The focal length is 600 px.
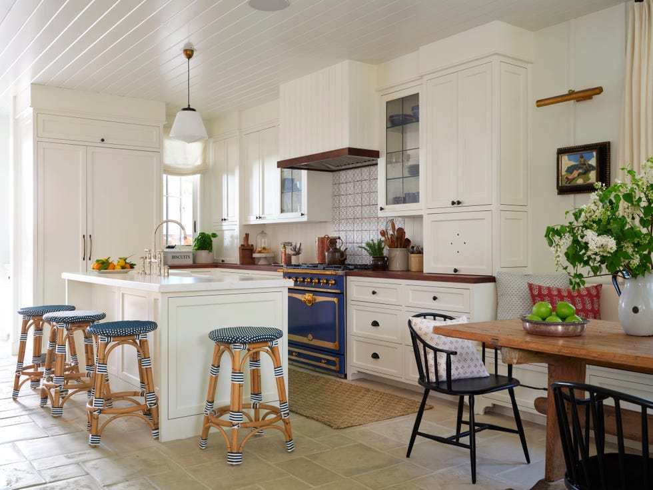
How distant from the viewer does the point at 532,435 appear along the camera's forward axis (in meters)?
3.54

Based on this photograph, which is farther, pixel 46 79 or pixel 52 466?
pixel 46 79

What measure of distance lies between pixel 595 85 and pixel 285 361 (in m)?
2.75

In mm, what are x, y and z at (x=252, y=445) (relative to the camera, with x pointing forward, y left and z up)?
(3383, 421, -1132)

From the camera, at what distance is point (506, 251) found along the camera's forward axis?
13.7 feet

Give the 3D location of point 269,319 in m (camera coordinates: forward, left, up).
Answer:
(3.82, 0.36, -0.47)

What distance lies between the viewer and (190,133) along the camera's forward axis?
14.5ft

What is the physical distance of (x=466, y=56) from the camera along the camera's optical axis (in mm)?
4293

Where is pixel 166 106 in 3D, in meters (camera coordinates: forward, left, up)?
(6.81, 1.83, 1.58)

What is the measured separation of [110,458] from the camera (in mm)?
3152

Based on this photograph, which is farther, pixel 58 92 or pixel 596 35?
pixel 58 92

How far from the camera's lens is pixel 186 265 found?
22.4ft

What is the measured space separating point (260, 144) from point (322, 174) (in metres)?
1.02

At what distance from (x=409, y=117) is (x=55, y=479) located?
3.55m

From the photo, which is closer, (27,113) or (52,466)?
(52,466)

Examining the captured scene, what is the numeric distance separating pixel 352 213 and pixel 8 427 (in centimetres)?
339

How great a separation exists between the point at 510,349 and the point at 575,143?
2.26 m

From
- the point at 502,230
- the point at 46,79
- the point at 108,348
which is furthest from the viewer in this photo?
the point at 46,79

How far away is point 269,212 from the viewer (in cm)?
647

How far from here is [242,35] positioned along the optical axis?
444 cm

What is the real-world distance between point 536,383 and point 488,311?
60 cm

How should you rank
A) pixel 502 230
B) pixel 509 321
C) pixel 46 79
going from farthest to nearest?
pixel 46 79
pixel 502 230
pixel 509 321

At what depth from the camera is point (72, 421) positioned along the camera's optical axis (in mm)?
3824
